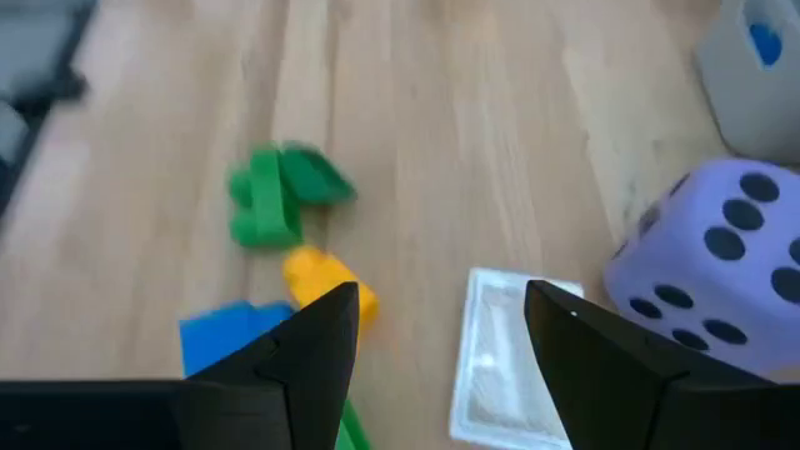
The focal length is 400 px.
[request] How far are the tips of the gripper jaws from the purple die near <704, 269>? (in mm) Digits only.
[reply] 136
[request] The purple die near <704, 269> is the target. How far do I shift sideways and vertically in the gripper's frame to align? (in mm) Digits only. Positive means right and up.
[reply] [120, -22]
